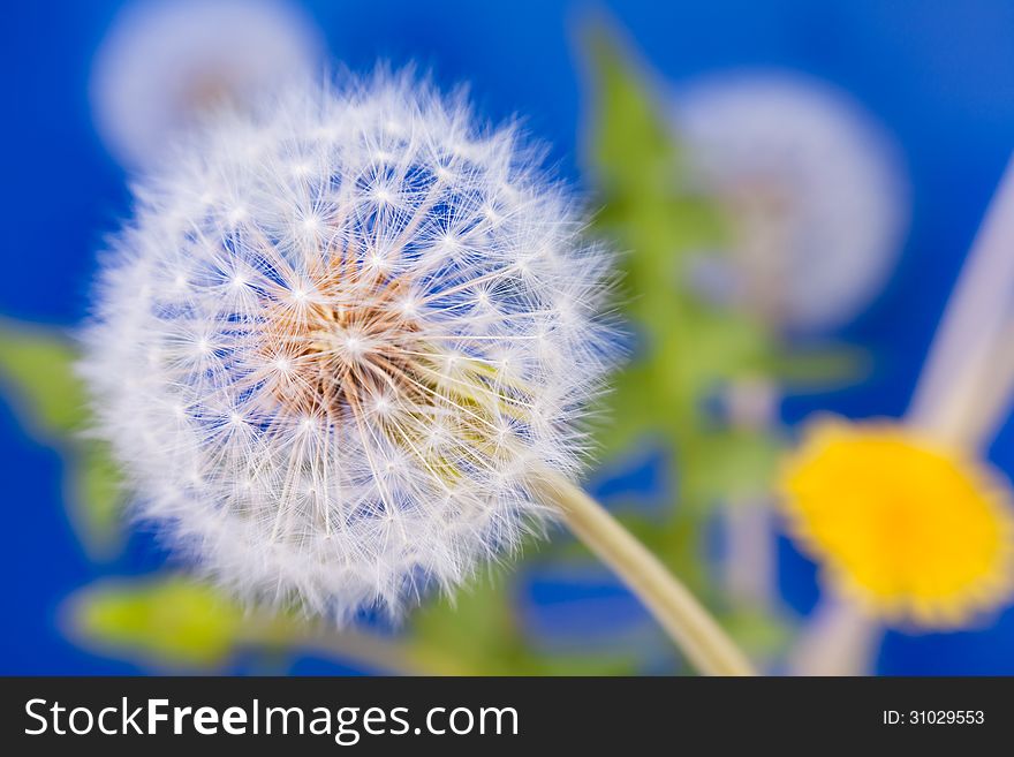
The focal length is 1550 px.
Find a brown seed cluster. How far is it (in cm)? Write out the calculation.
Pixel: (345, 347)
Edges: (262, 342), (423, 347)
Size in the image = √((423 − 262)² + (347 − 342)²) = 161 px
True size ≈ 1.3 cm
Distance from the camera = focal length × true size ÷ size in the image = 1550 × 1.3 ÷ 161 = 12.5 cm
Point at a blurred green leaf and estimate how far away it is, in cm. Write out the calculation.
Pixel: (673, 302)
Edges: (608, 30), (701, 574)
Size in the image = √((701 − 608)² + (574 − 30)²) = 552 px
True size ≈ 6.4 cm
Distance from the camera = focal length × true size ÷ size in the image = 1550 × 6.4 ÷ 552 = 18.0 cm
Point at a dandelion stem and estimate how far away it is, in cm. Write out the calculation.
Pixel: (647, 578)
Edges: (543, 472), (739, 673)
Size in the image = √((739 − 543)² + (673 − 472)²) = 281 px
True size ≈ 2.2 cm
Distance from the camera = focal length × true size ÷ size in the image = 1550 × 2.2 ÷ 281 = 12.1 cm
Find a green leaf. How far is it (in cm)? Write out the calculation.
Pixel: (158, 621)
Edges: (73, 612), (241, 630)
Size in the image = √((241 − 73)² + (630 − 612)²) = 169 px
True size ≈ 2.0 cm
Distance from the camera = focal length × true size ÷ size in the image = 1550 × 2.0 ÷ 169 = 18.3 cm
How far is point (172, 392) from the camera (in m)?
0.130
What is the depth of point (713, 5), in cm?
25.6
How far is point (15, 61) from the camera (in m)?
0.258
